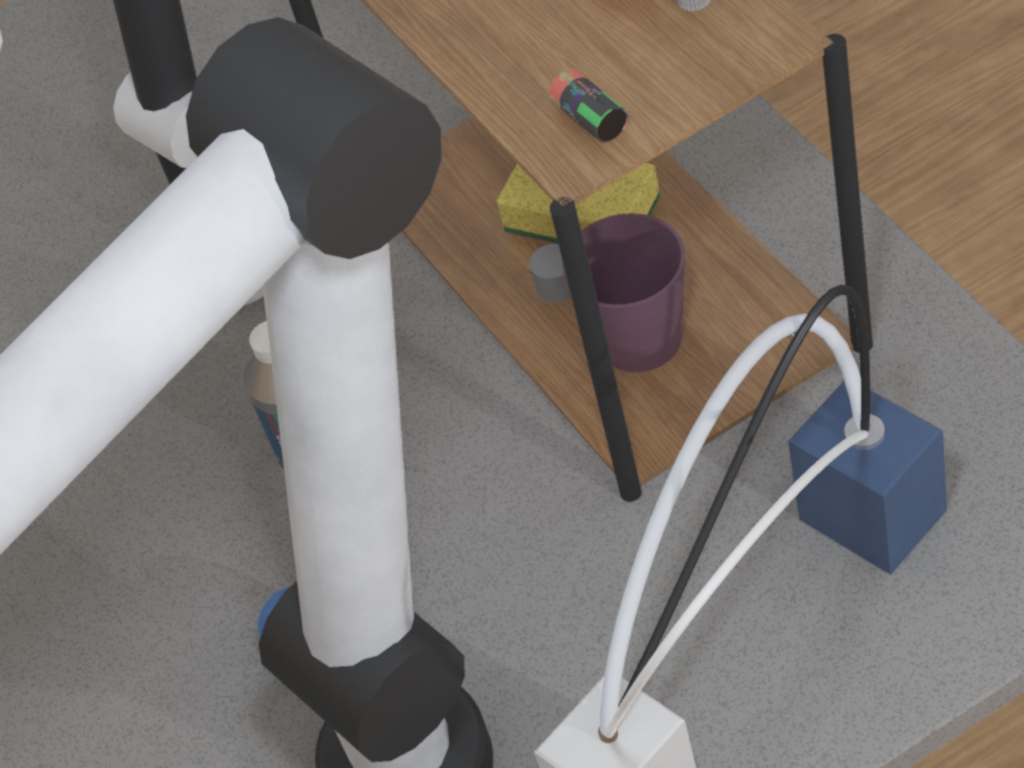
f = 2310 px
Estimate the distance between the camera and the battery at 588,105. Give it in m. The depth is 1.5 m.
is the camera less than 4 m away from the cylinder at 549,274
Write 1 for yes and 0 for no. 1
What is the depth value of the cup at 633,275 in m? About 1.8 m.
Is the point at 880,23 more than 1 m from where the picture was taken? Write 1 for yes and 0 for no. 1
